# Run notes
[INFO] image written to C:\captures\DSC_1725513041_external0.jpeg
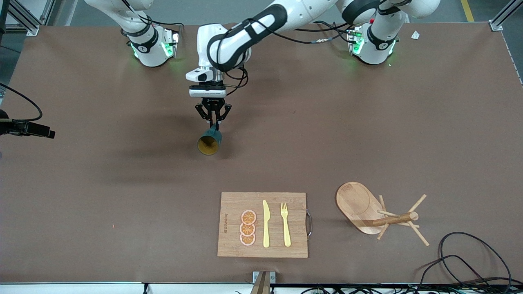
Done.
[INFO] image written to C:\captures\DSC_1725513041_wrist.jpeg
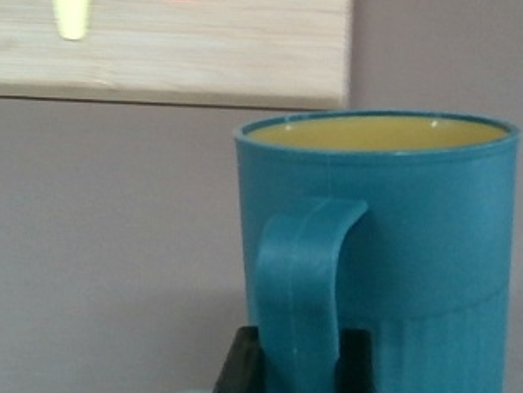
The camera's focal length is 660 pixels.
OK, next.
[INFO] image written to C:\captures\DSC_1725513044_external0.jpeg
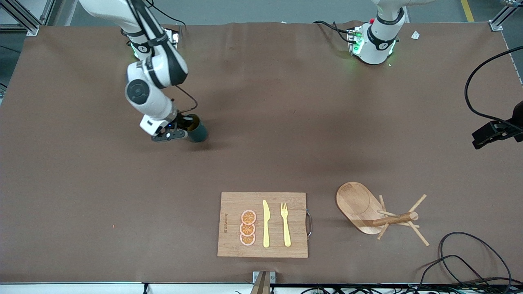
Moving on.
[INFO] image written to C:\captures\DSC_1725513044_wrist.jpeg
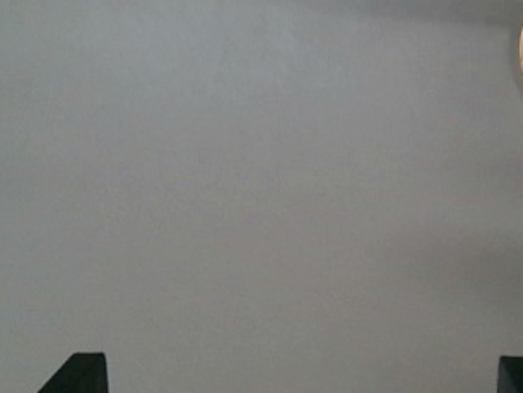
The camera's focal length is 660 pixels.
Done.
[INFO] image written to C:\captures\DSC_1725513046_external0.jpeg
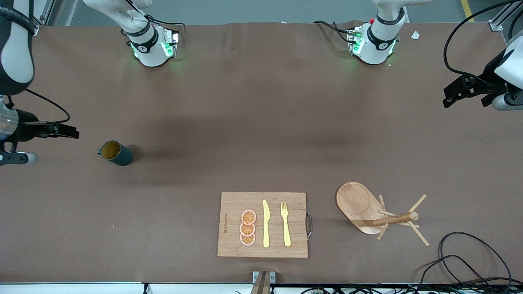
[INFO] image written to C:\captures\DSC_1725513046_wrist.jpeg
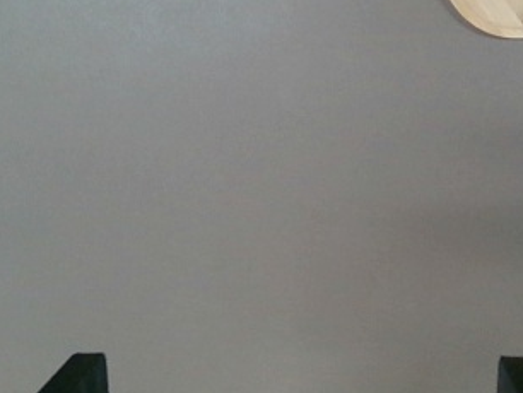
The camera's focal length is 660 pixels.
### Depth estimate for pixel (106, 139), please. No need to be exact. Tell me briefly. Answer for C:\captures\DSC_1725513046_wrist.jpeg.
640 mm.

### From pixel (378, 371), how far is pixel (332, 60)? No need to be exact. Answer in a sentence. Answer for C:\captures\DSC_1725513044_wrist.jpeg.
My estimate is 289 mm.

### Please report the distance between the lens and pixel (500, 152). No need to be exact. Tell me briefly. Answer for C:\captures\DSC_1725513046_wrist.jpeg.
Around 587 mm.

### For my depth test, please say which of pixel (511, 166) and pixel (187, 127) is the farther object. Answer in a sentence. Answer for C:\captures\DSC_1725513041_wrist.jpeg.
Pixel (187, 127) is deeper.

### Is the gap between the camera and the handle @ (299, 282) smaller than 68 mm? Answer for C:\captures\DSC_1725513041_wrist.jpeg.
No.

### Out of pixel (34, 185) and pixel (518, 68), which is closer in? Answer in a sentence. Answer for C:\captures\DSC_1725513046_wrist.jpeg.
The nearer one is pixel (518, 68).

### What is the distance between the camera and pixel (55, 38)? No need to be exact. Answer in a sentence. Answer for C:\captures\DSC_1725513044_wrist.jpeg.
The camera is 647 mm from pixel (55, 38).

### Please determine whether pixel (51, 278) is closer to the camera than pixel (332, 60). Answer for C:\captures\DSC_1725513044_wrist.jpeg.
No.

